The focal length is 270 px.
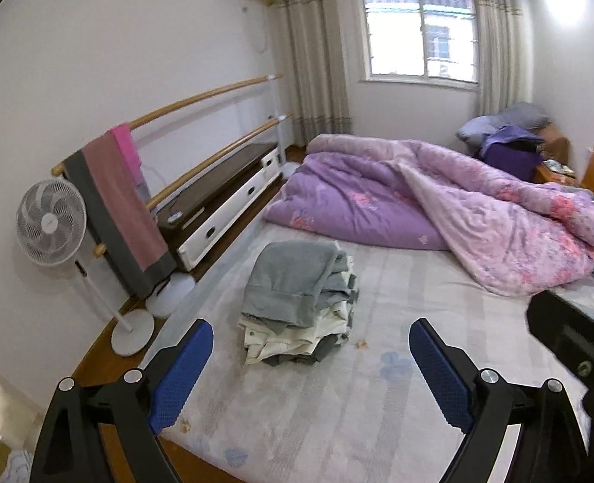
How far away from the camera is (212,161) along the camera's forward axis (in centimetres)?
180.3

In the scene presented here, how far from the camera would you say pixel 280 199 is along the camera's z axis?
4.127 feet

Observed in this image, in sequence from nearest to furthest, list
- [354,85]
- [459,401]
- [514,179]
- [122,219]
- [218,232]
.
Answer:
1. [459,401]
2. [514,179]
3. [122,219]
4. [218,232]
5. [354,85]

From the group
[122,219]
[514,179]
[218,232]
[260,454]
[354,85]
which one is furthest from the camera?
[354,85]

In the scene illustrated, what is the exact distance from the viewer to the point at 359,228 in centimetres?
101.5

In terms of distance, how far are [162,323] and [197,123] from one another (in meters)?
1.67

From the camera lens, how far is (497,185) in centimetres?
92.3

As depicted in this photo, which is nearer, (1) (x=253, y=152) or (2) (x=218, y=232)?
(2) (x=218, y=232)

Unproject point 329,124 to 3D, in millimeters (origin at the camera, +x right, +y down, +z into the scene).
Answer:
(401, -1506, 3127)

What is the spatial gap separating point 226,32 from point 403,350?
2.98 metres

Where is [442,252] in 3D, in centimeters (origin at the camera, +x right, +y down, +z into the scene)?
(55.7, 3.9, 90.4)

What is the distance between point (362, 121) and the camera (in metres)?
2.99

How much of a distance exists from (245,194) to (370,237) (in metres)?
1.46

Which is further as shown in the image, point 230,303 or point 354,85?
point 354,85

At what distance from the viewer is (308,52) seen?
263.4cm

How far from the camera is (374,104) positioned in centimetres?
282.3

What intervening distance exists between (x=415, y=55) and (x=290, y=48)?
1562 millimetres

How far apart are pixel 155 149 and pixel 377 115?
251.2 cm

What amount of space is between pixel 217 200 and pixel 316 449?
1824mm

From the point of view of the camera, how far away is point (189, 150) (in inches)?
80.94

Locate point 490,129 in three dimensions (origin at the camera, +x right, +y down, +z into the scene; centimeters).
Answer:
(181.9, -109.0, 183.4)

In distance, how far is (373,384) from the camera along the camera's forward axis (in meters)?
0.58
